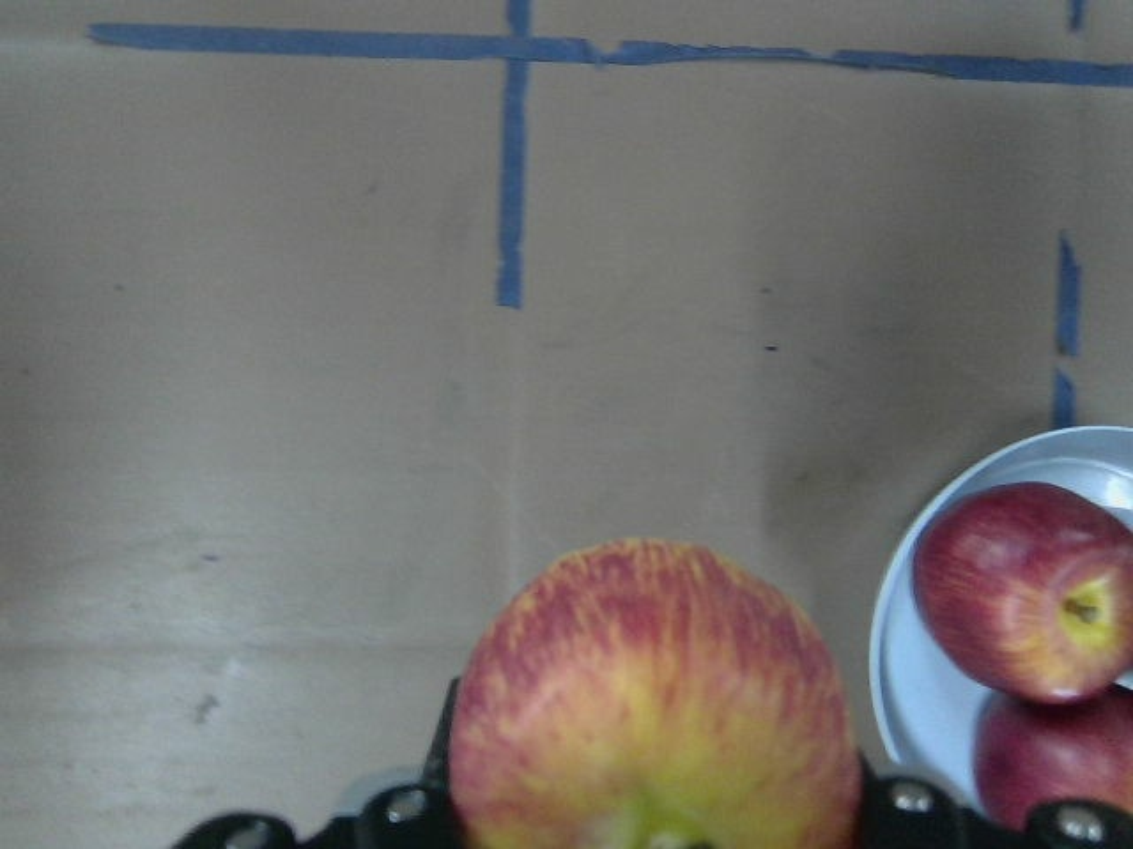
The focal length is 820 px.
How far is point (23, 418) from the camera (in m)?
0.320
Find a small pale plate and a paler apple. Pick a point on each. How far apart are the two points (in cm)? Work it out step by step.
Small pale plate: at (926, 703), depth ≈ 34.0 cm
Paler apple: at (650, 699), depth ≈ 11.4 cm
Offset across the image ≈ 15.7 cm
Depth offset = 34.0 - 11.4 = 22.6 cm
Distance = sqrt(offset across the image^2 + depth offset^2) = sqrt(15.7^2 + 22.6^2) = 27.5 cm
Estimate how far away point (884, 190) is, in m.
0.338
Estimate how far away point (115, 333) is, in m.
0.320
